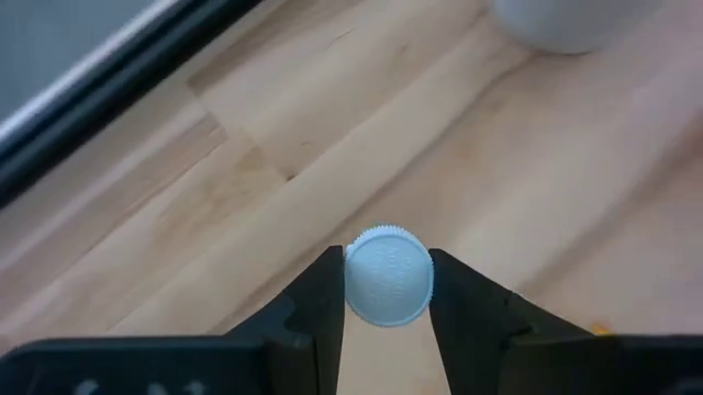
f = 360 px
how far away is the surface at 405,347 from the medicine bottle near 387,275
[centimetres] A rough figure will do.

13 cm

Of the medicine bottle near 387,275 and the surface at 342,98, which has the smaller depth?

the medicine bottle near 387,275

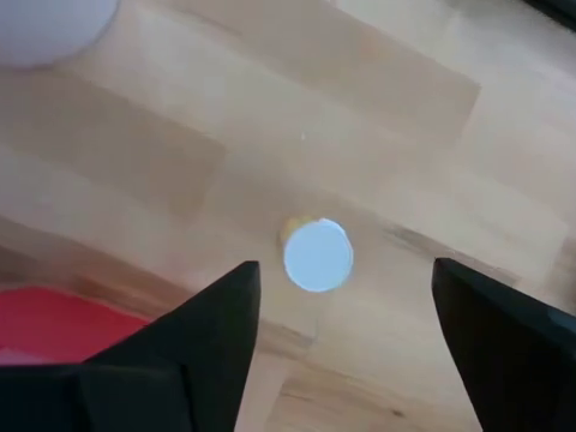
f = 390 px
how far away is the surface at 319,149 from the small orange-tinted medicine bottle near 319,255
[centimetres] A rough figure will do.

7 cm

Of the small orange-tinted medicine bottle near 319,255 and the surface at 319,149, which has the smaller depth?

the small orange-tinted medicine bottle near 319,255

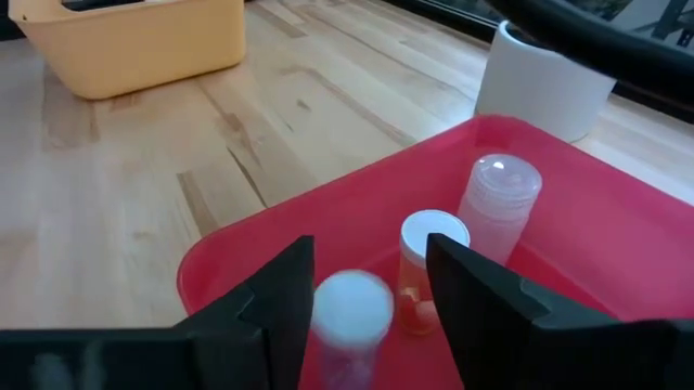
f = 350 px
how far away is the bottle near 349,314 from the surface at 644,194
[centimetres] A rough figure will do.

14 cm

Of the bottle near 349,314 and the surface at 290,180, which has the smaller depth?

the bottle near 349,314

